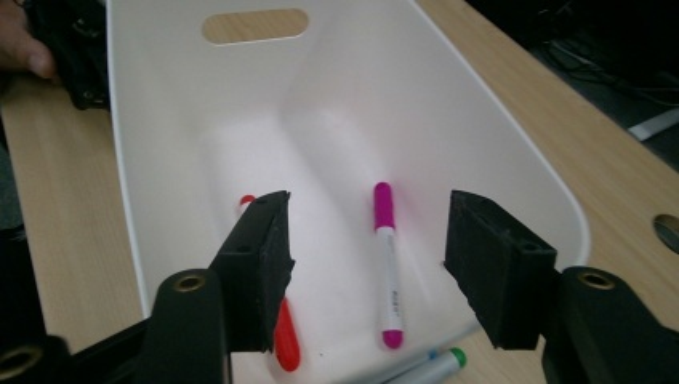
the bin seen at column 511, row 144 z-depth: 182 mm
distance from camera to the surface at column 410, row 146: 276 mm
the surface at column 564, row 29 vs the surface at column 71, row 232 closest: The surface at column 71, row 232
3D dist the bin seen at column 511, row 144 to the surface at column 202, row 45: 227 mm
farther from camera (the surface at column 550, row 271 vs the surface at column 548, row 196): The surface at column 548, row 196
estimated depth of the surface at column 202, row 45: 263 mm
